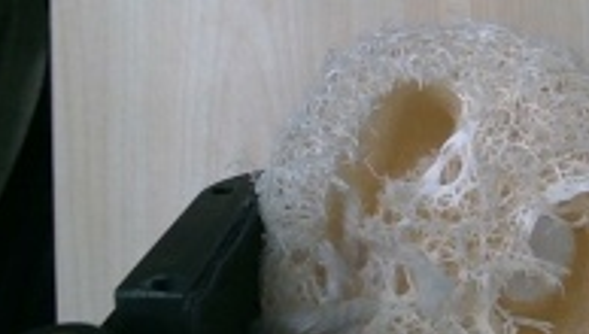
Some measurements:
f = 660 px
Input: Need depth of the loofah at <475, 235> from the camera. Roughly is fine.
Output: I'd say 3 in.
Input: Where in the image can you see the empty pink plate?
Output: I don't see an empty pink plate.
